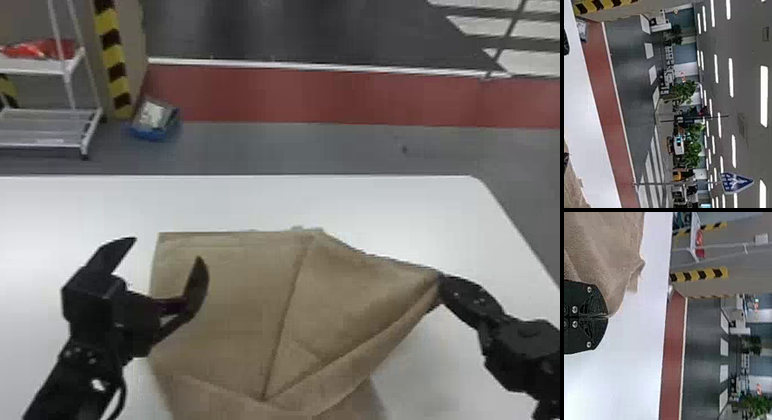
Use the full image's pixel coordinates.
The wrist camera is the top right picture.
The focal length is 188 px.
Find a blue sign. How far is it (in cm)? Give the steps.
Pixel: (735, 183)
Edges: (722, 183), (753, 183)
Size in the image = 753 − 722 = 31 px
Real size ≈ 46.6 cm
Distance = focal length × real size / size in the image = 188 × 46.6 / 31 = 282.6 cm
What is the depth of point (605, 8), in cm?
195.3
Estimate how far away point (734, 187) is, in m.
2.93
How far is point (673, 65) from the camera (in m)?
12.73
